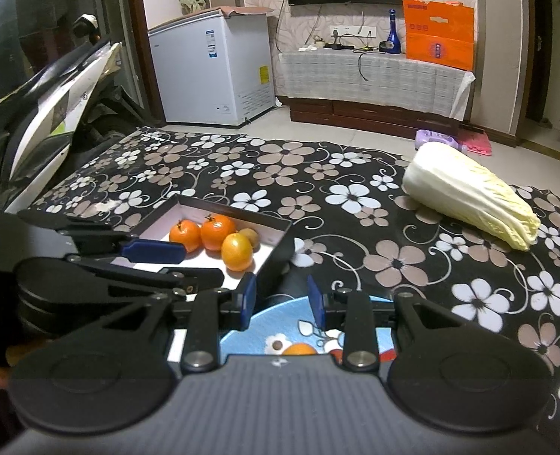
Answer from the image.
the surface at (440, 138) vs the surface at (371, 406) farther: the surface at (440, 138)
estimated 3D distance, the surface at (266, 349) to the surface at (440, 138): 5.2 ft
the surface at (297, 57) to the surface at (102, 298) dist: 6.0 ft
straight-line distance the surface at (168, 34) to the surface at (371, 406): 7.5 ft
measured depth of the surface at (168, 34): 5.2 ft
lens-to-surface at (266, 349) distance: 0.7 ft
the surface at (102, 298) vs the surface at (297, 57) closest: the surface at (102, 298)
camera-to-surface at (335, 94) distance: 5.3 ft
